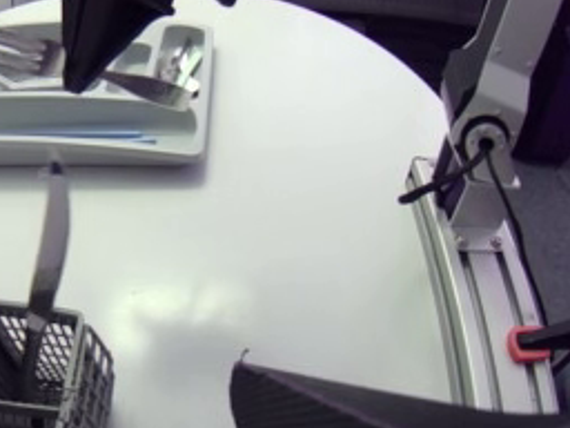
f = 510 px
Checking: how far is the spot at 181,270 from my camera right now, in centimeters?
Close to 43.8 cm.

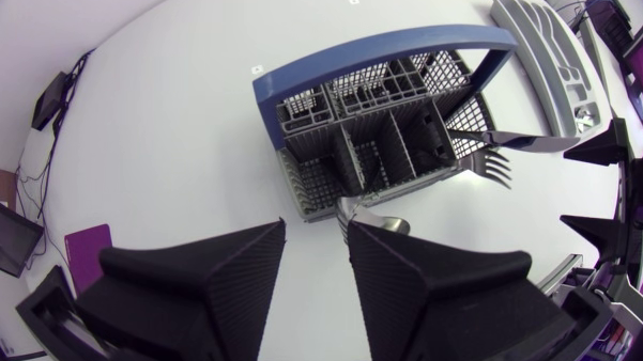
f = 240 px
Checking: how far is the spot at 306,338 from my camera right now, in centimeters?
Close to 29.7 cm.

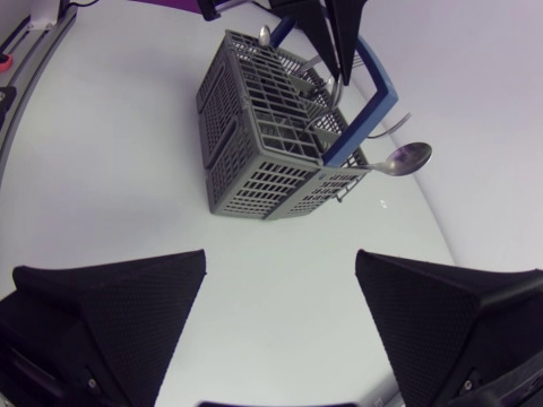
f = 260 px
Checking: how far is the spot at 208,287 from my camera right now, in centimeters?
Close to 23.8 cm.

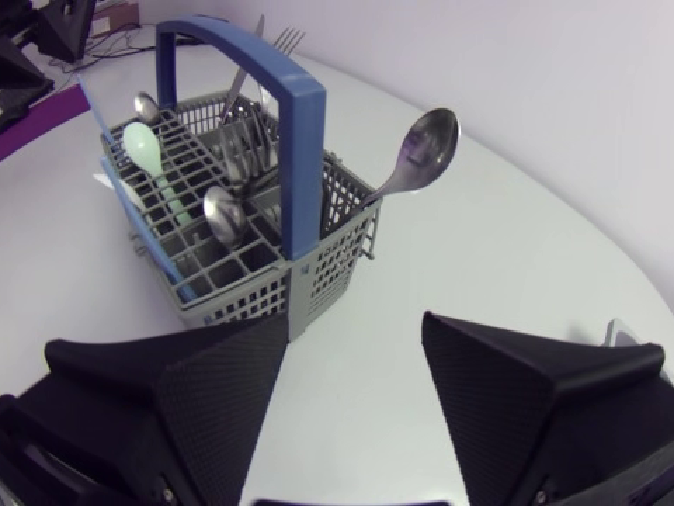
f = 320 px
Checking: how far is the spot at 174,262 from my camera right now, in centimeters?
Close to 15.4 cm.

